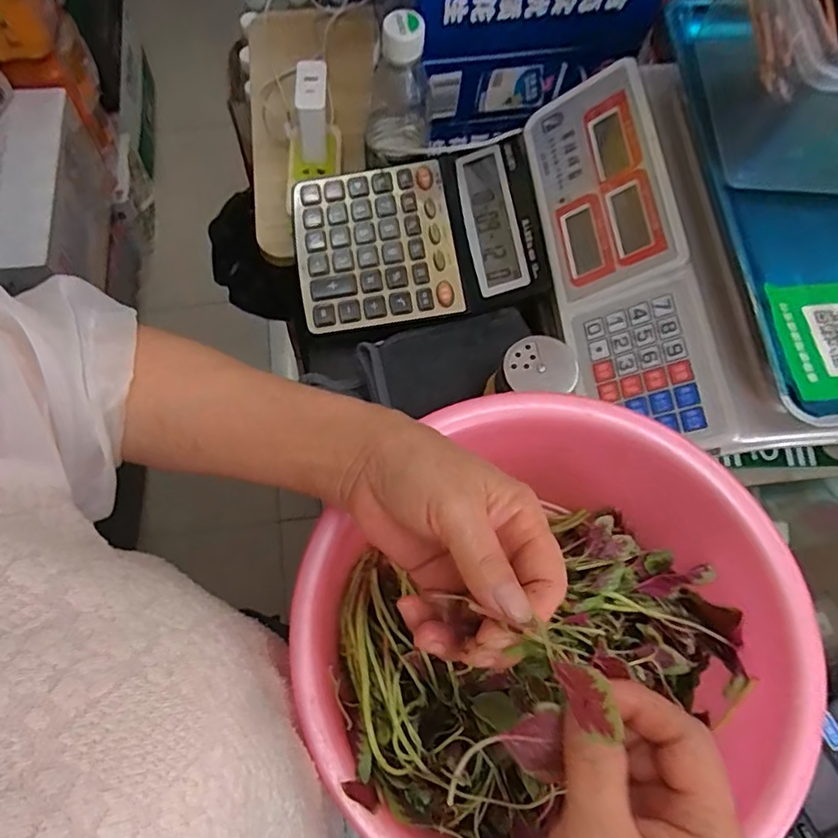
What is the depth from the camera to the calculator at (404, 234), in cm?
47.7
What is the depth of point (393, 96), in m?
0.46
